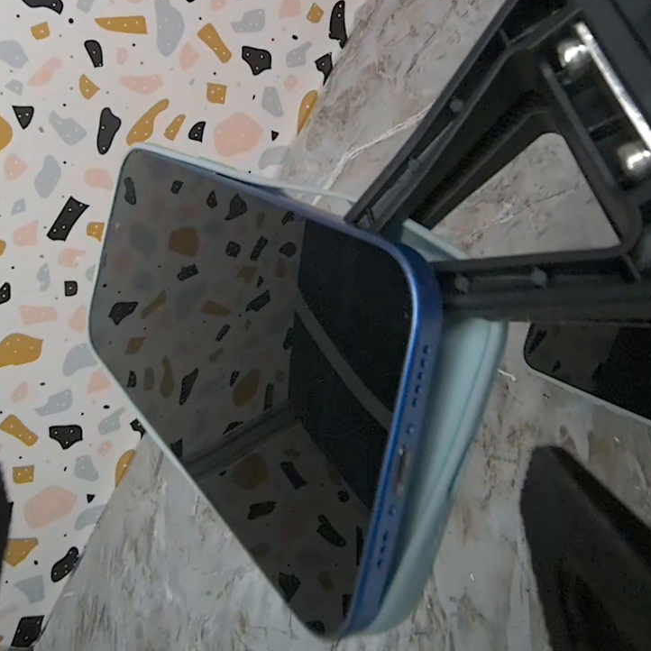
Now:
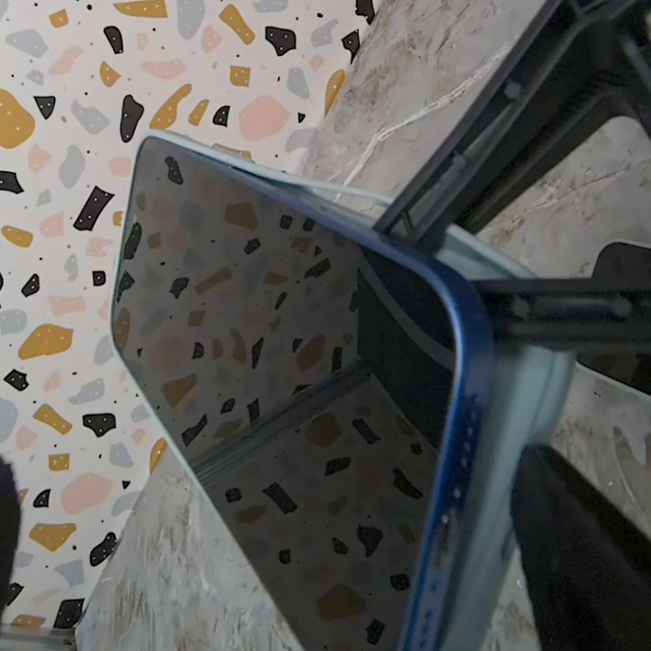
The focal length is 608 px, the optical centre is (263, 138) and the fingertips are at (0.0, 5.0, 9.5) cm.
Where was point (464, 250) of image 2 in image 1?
[418, 239]
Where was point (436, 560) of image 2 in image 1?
[393, 487]
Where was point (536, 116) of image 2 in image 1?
[476, 128]
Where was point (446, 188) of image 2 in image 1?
[402, 188]
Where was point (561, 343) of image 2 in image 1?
[494, 311]
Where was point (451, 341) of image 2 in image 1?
[406, 308]
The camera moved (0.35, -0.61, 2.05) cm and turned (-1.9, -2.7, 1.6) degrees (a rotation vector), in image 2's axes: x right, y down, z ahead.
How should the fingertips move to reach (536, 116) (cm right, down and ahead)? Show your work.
Match in image 1: (476, 128)
Lens distortion: small
Corrected for the turn = (476, 128) rotated by (1.9, 2.7, -1.6) degrees = (508, 101)
Shift in x = 508 - 536 = -28 px
Pixels from centre = 508 - 263 = 245 px
Depth = (focal length * move right - pixels from centre * move ahead) / shift = (608 * 0.35 - 245 * 2.05) / (-28) = (212.8 - 502.25) / (-28) = -289.45 / (-28) = 10.3 cm
Right of the camera = (x - centre x) * depth / focal length = (536 - 263) * 10.3 / 608 = 4.6 cm
Down from the camera = (y - centre y) * depth / focal length = (116 - 138) * 10.3 / 608 = -0.4 cm
Offset = (right, down, depth) - fingertips = (4.6, -0.4, 10.3) - (0.0, 5.0, 9.5) = (4.6, -5.4, 0.8) cm
If I closed now, would that point be between the fingertips? no
